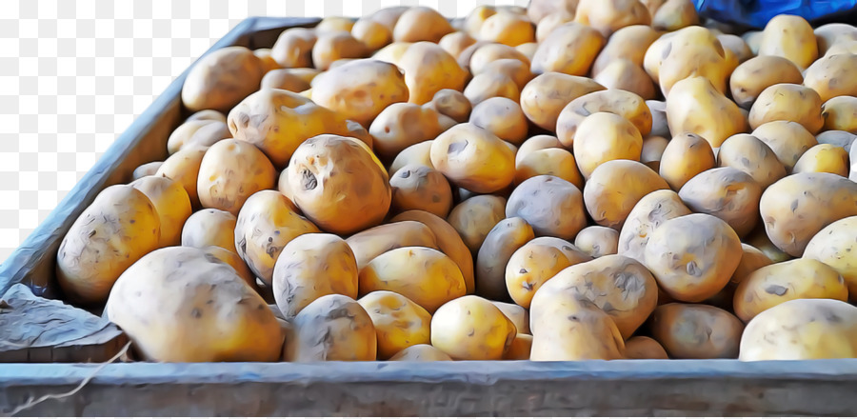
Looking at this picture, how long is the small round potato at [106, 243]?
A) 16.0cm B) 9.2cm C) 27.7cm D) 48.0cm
B
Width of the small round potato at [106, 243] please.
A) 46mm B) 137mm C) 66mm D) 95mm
C
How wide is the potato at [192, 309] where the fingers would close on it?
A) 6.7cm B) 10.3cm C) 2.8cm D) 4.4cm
A
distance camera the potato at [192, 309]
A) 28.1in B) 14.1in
A
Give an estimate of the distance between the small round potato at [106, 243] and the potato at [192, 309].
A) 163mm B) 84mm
A
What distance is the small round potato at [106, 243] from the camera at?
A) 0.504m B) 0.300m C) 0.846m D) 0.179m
C
